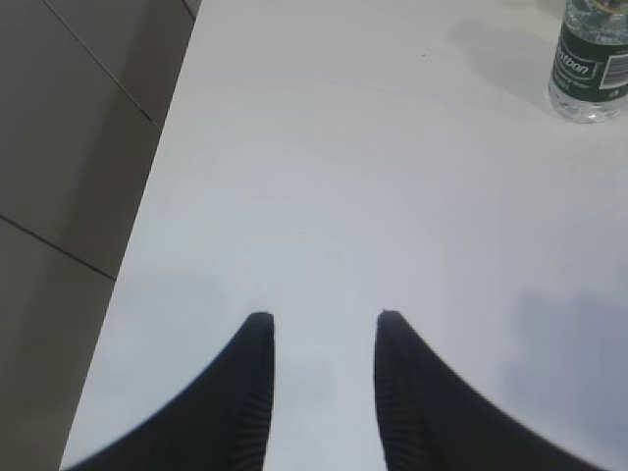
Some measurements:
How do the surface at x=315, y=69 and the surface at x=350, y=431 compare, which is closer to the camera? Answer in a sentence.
Between the surface at x=315, y=69 and the surface at x=350, y=431, the one more in the foreground is the surface at x=350, y=431.
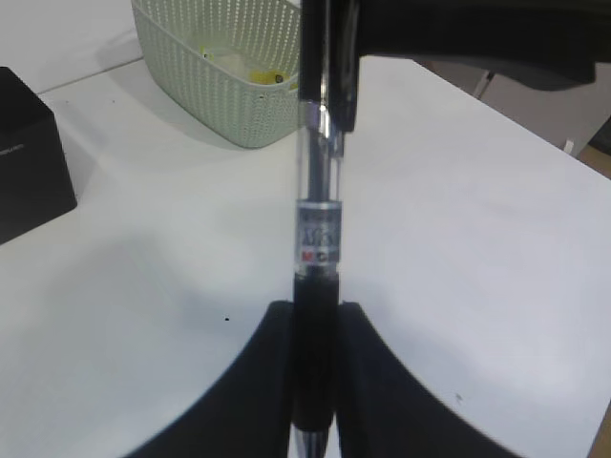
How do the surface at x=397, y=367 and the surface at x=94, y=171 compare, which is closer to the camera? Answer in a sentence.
Between the surface at x=397, y=367 and the surface at x=94, y=171, the one more in the foreground is the surface at x=397, y=367.
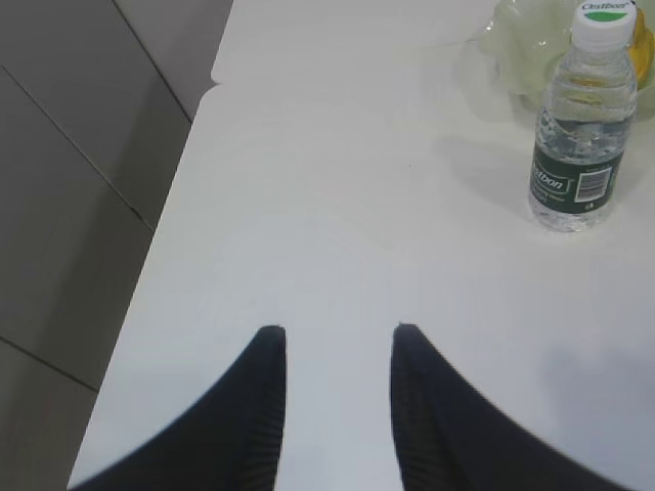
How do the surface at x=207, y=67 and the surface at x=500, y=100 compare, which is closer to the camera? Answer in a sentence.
Between the surface at x=207, y=67 and the surface at x=500, y=100, the one more in the foreground is the surface at x=500, y=100.
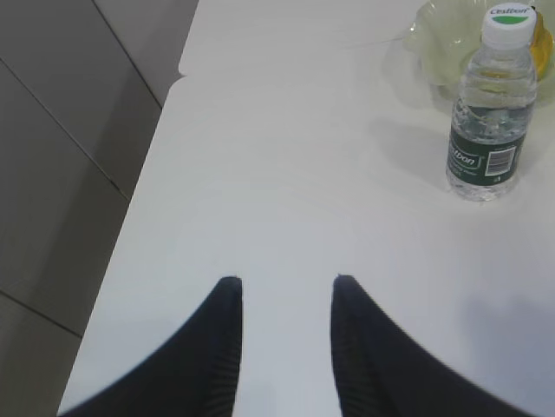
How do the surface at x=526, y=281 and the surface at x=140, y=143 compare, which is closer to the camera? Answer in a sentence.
Between the surface at x=526, y=281 and the surface at x=140, y=143, the one more in the foreground is the surface at x=526, y=281.
